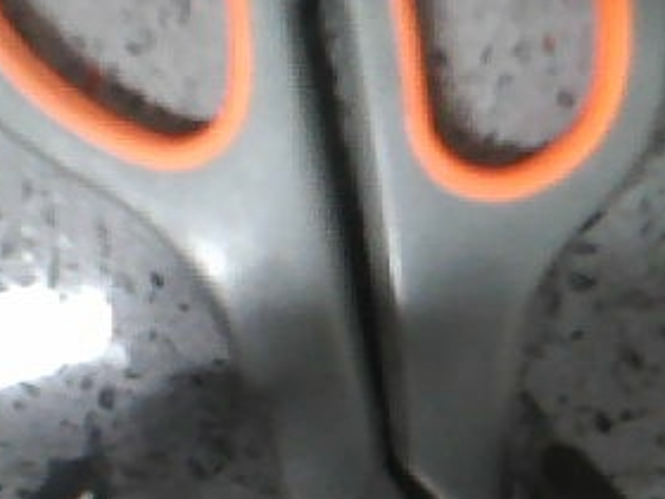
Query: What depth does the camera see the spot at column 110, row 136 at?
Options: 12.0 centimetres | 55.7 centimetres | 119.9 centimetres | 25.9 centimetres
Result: 12.0 centimetres
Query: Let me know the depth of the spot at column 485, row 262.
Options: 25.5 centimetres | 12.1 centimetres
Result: 12.1 centimetres
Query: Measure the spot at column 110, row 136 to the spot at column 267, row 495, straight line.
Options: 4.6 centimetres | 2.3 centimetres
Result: 4.6 centimetres
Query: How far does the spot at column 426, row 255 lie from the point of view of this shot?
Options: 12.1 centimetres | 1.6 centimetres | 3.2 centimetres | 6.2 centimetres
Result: 12.1 centimetres
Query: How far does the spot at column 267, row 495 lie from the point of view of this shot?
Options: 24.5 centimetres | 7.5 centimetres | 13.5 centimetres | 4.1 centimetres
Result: 13.5 centimetres
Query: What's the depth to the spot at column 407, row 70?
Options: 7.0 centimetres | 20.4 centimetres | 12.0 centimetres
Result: 12.0 centimetres
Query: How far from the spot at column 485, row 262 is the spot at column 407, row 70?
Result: 2.2 centimetres
